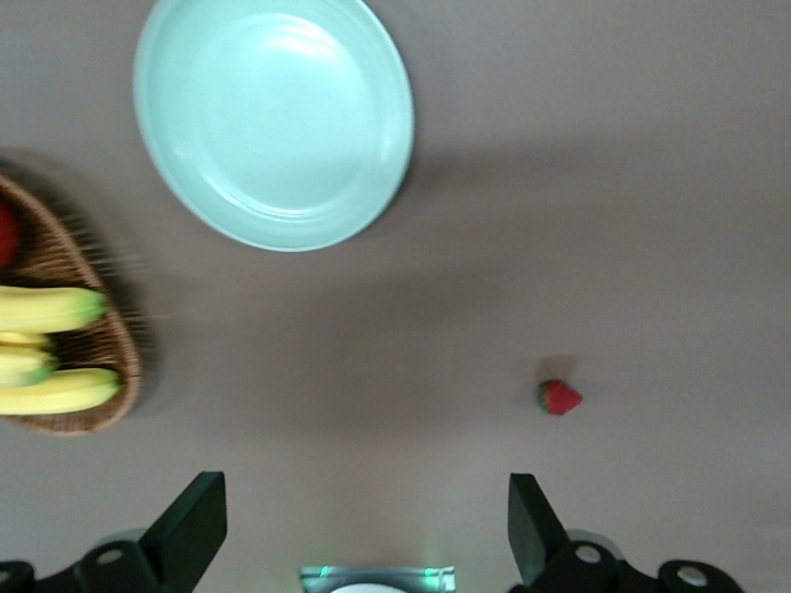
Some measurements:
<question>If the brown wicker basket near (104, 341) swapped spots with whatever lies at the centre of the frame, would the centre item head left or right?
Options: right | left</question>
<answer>left</answer>
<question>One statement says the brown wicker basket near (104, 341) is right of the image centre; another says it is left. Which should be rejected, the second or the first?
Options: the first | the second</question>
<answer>the first</answer>
